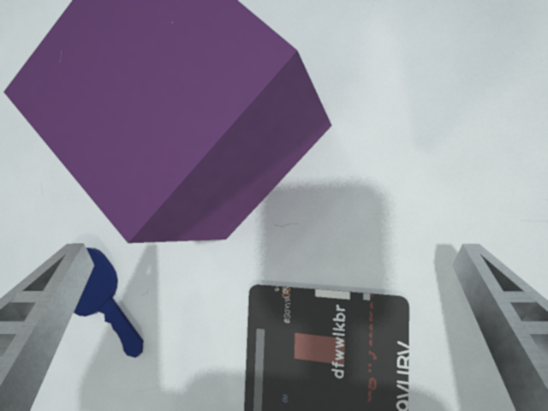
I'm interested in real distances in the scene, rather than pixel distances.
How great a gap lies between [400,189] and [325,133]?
0.104ft

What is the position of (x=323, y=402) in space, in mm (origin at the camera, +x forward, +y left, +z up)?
(123, -16, -65)

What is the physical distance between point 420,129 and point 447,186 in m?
0.020

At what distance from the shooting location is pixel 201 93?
0.082 meters

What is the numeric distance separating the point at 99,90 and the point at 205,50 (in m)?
0.028

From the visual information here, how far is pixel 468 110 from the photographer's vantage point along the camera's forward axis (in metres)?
0.118

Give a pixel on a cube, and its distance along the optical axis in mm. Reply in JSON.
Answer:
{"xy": [170, 111], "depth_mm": 84}

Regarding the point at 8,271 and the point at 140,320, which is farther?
the point at 8,271

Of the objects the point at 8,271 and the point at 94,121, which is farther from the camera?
the point at 8,271

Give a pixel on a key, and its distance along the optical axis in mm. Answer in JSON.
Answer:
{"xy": [105, 303], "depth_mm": 147}

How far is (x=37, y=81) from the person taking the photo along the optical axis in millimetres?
95

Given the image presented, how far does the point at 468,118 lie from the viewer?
0.118 m

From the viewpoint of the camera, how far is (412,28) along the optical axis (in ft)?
0.410

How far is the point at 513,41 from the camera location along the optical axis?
0.382 feet

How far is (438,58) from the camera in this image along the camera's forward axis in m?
0.122

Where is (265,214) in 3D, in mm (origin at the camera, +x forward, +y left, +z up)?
(135, 3, -3)

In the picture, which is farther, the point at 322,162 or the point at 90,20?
the point at 322,162

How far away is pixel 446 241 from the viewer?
0.385ft

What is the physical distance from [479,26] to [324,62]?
0.163ft
